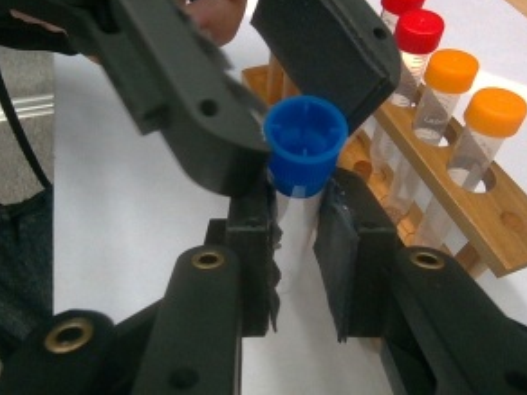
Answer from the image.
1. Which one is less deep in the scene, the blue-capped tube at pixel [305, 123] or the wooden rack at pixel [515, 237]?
The blue-capped tube is the nearer one.
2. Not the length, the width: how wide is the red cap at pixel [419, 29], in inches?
I'd estimate 0.8 in.
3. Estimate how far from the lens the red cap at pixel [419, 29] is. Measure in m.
Its depth is about 0.174 m.
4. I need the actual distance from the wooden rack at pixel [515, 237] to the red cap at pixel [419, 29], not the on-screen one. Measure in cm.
9.9 cm or so.
